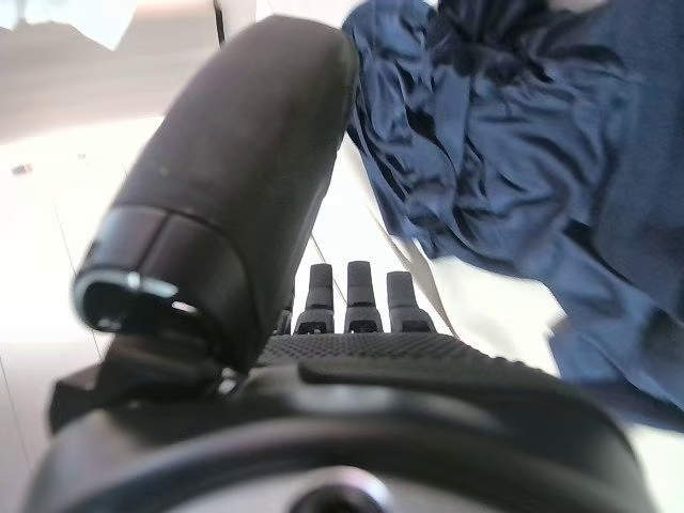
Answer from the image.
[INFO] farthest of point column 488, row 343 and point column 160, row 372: Point column 488, row 343
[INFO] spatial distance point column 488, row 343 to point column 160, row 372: 0.43m
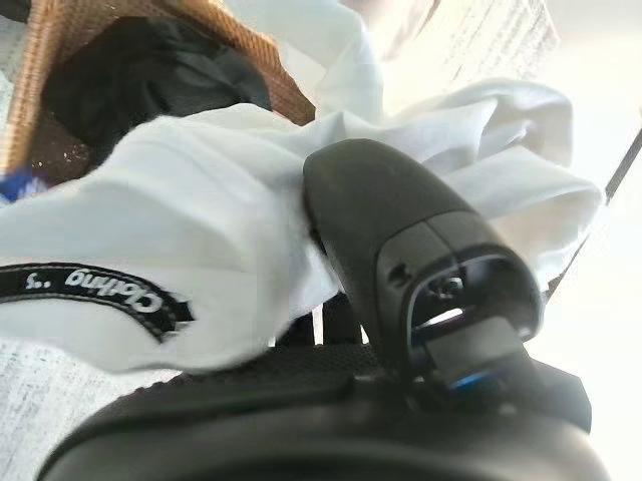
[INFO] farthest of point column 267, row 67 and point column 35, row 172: Point column 267, row 67
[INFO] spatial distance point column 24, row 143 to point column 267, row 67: 0.33m
